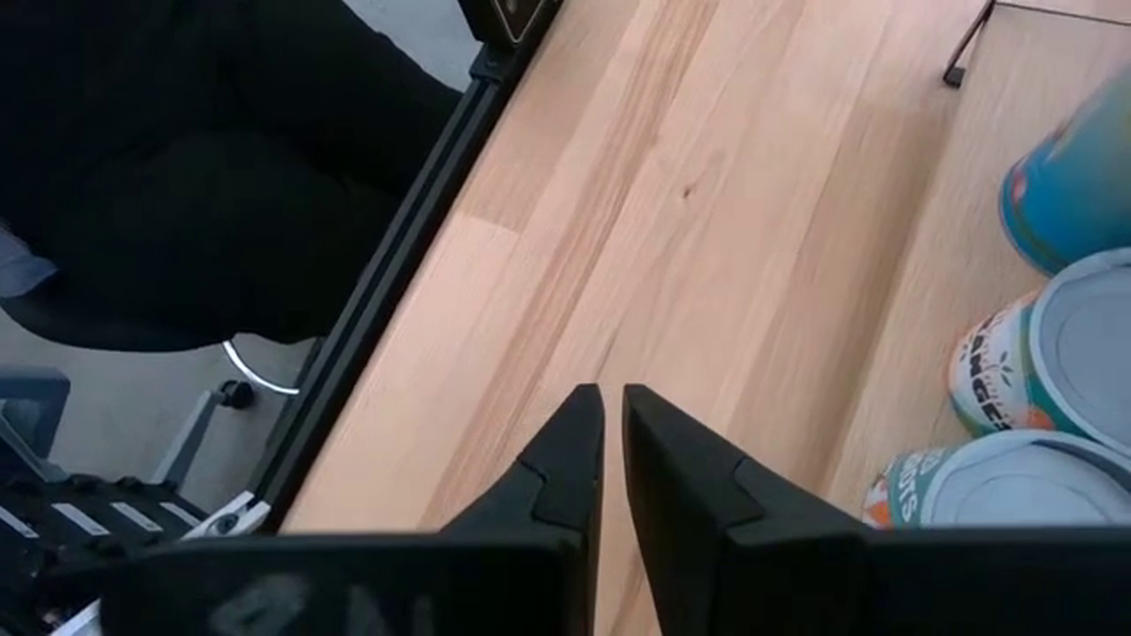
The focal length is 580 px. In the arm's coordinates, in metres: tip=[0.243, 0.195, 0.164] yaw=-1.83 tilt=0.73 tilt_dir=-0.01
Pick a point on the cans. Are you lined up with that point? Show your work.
Cans: pixel (1061, 336)
Going straight down, the gripper lands at: (664, 481)
Offset right in the image ≈ 0.125 m
Offset up in the image ≈ 0.034 m
Image right, in the arm's axes = (cos(yaw), sin(yaw)) = (cos(-1.83), sin(-1.83)) = (-0.256, -0.967)
Image up, in the arm's axes = (-sin(yaw), cos(yaw)) = (0.967, -0.256)
Move = offset right × image right + offset up × image up = 0.125 × (-0.256, -0.967) + 0.034 × (0.967, -0.256) = (0.001, -0.130) m
Goal = tip + move = (0.243, 0.195) + (0.001, -0.130) = (0.244, 0.065) m
Length of the move = √(0.001² + (-0.130)²) = 0.130 m
Lined up (within 0.02 m)? 0.130 ≥ 0.02, so no
